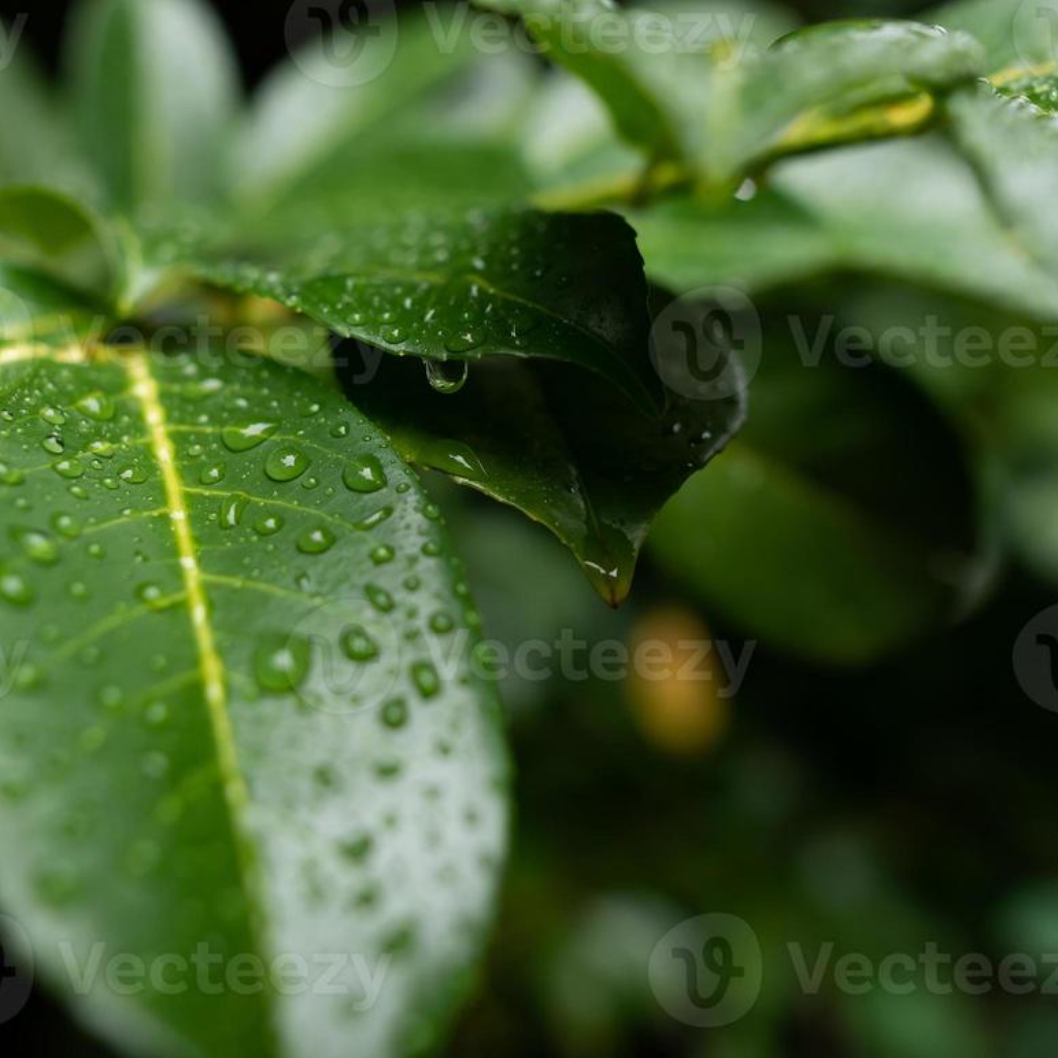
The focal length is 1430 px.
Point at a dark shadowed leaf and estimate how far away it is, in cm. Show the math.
Pixel: (476, 288)
Edges: (198, 265), (644, 304)
Apparent size = √((644 - 198)² + (304 - 265)²) = 448 px
Actual size ≈ 5.6 cm
Distance = focal length × actual size / apparent size = 1430 × 5.6 / 448 = 17.9 cm
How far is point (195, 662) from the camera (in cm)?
14.6
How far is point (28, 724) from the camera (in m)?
0.14
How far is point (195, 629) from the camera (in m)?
0.15
